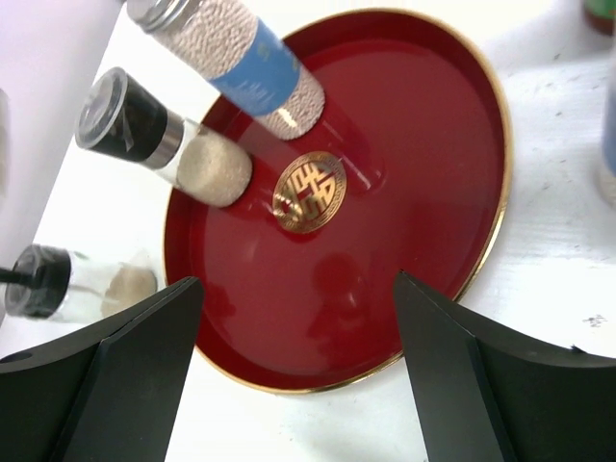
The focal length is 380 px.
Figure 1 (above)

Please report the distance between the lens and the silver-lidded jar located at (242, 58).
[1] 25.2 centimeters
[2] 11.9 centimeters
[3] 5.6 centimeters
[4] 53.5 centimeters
1
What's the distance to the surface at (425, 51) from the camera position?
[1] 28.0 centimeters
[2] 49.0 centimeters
1
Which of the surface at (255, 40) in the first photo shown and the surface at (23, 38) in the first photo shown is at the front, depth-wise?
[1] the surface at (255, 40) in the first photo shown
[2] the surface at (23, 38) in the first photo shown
1
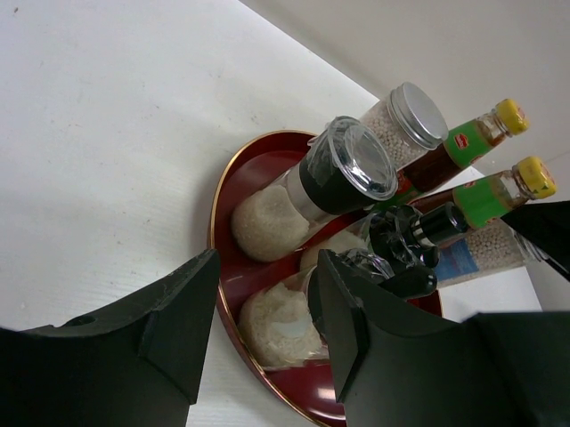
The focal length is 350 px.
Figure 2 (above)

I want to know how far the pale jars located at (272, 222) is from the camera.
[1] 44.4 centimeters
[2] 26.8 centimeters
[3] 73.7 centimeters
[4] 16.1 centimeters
2
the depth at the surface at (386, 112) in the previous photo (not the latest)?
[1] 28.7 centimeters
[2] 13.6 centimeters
1
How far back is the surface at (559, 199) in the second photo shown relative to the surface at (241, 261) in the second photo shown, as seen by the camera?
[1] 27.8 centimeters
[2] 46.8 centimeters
2
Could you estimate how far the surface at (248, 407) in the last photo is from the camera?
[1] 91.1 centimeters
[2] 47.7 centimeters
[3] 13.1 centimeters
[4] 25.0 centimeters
4
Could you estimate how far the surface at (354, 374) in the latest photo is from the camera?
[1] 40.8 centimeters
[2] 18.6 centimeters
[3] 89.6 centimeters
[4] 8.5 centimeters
4
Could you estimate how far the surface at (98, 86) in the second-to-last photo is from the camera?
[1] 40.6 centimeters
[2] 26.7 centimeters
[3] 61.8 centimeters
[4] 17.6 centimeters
2
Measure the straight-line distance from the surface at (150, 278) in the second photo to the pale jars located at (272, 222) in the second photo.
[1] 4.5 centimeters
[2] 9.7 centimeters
2
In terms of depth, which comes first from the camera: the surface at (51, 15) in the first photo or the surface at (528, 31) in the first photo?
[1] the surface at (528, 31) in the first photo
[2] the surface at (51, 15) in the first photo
1
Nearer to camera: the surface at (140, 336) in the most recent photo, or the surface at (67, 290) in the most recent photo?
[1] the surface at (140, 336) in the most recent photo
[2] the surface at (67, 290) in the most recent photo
1
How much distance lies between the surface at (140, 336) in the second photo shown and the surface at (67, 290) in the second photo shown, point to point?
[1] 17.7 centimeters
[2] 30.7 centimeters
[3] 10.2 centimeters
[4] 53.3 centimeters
1
